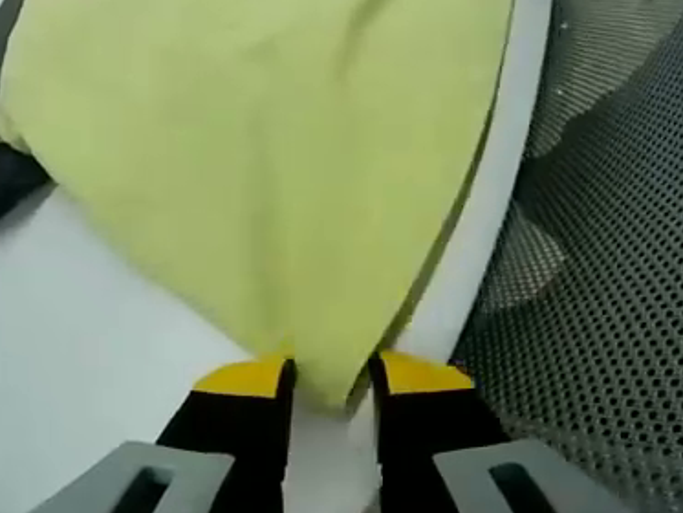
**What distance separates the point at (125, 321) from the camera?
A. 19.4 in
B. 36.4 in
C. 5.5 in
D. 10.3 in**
C.

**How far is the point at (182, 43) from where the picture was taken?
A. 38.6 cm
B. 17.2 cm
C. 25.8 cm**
B.

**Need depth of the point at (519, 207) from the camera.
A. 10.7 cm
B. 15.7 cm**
B.

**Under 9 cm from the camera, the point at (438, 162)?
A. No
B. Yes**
A.

